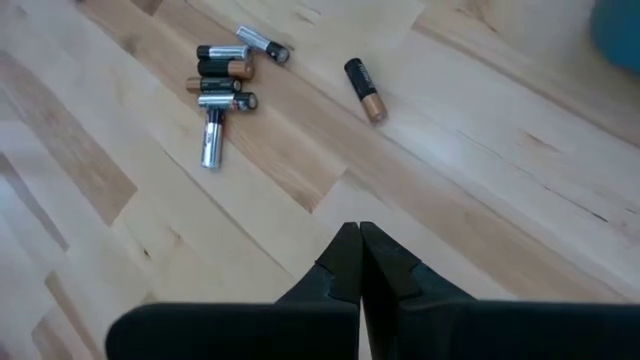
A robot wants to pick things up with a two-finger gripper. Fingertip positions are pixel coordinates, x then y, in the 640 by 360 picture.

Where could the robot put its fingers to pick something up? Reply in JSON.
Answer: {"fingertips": [[190, 74], [261, 118]]}

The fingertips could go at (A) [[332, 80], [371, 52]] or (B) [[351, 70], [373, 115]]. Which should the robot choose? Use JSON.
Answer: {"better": "A", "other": "too_narrow"}

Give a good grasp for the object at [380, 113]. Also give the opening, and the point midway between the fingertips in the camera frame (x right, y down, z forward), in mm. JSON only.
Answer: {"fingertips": [[342, 103], [387, 78]], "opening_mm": 37, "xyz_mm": [30, -69, 239]}

